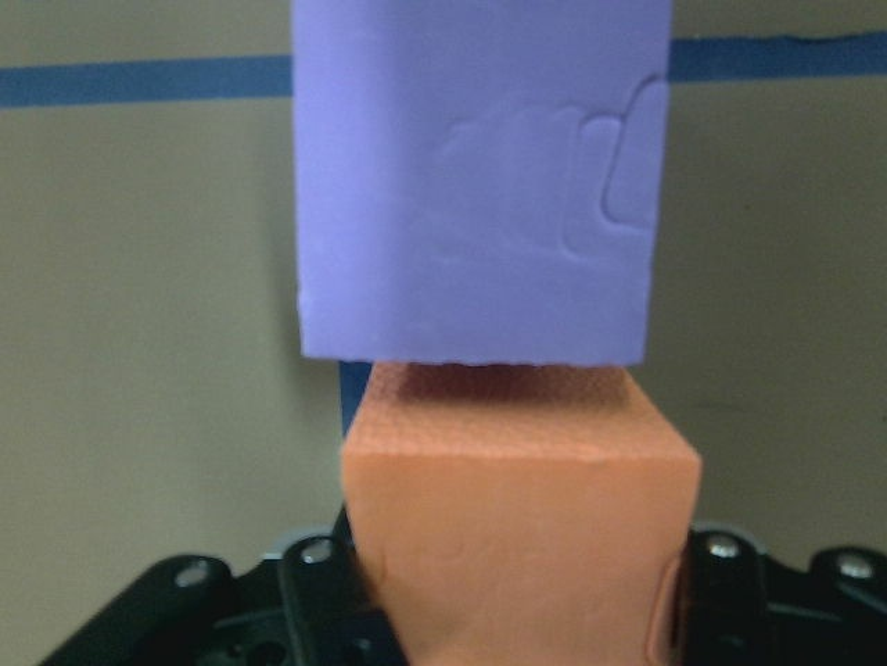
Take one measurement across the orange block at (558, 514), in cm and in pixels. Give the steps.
Real size ≈ 5.3 cm
Opposite edges: (348, 514), (690, 514)
Size in the image = 690 − 348 = 342 px
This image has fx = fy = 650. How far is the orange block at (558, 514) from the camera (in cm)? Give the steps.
Distance from the camera = focal length × real size ÷ size in the image = 650 × 5.3 ÷ 342 = 10.1 cm
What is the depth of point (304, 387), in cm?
17.4
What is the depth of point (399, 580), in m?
0.102
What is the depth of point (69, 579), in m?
0.192
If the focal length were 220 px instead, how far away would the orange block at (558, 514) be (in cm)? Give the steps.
Distance from the camera = focal length × real size ÷ size in the image = 220 × 5.3 ÷ 342 = 3.4 cm
